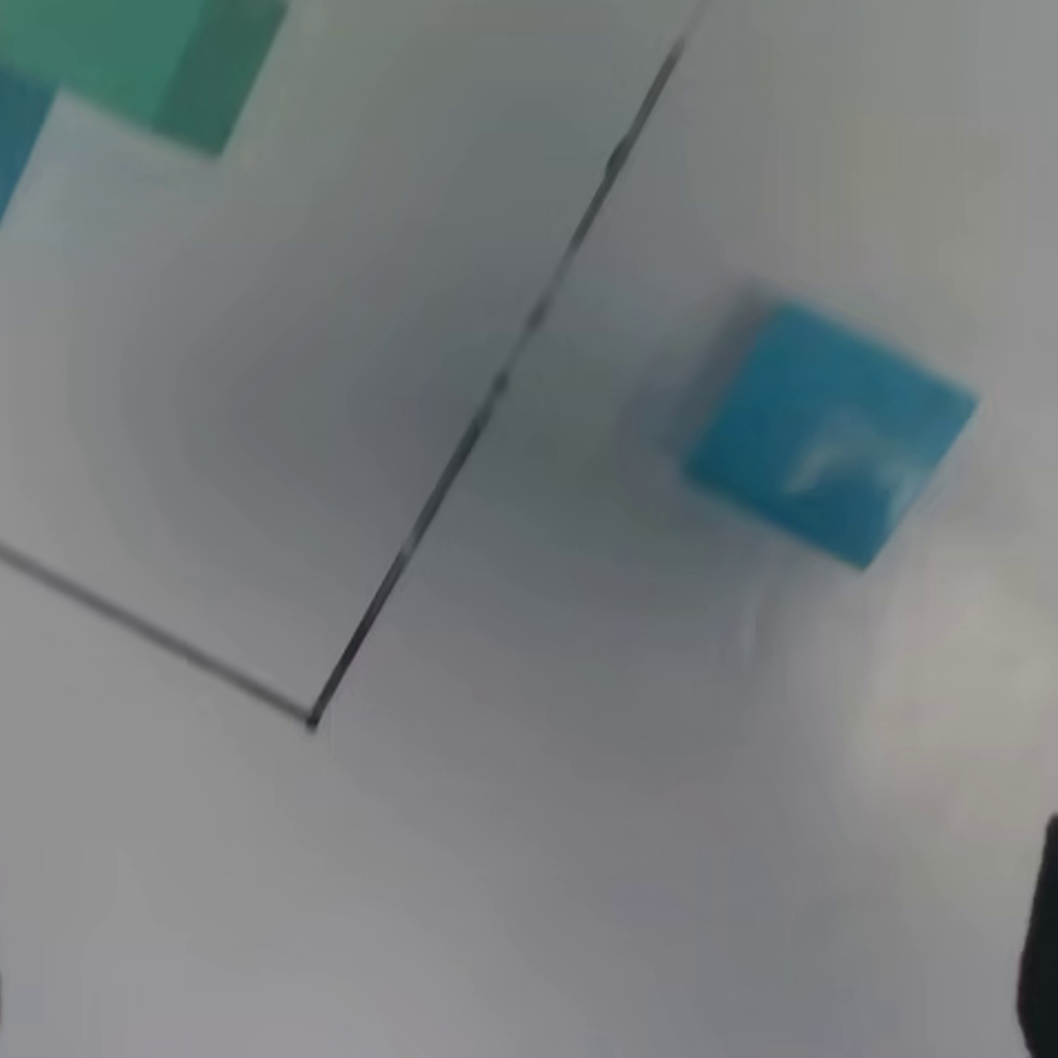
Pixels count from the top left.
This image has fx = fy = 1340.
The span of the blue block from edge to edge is 42 millimetres.
